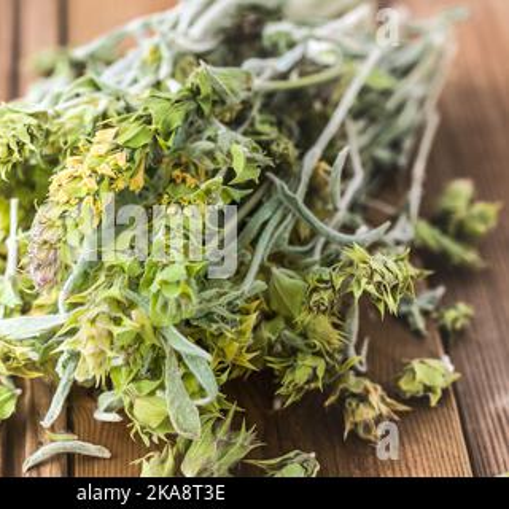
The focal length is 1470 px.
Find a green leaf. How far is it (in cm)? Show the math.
Pixel: (180, 401)
Opposite edges: (167, 352), (191, 438)
Size in the image = sqrt((191 - 167)^2 + (438 - 352)^2) = 89 px
Real size: about 2.7 cm
Distance = focal length * real size / size in the image = 1470 * 2.7 / 89 = 44.6 cm
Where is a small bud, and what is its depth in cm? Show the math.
Pixel: (427, 379)
Opposite edges: (398, 385), (458, 374)
Size in the image = sqrt((458 - 398)^2 + (385 - 374)^2) = 61 px
Real size: about 2.1 cm
Distance = focal length * real size / size in the image = 1470 * 2.1 / 61 = 50.6 cm
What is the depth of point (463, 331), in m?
0.55
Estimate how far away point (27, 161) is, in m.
0.48
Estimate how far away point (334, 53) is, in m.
0.55
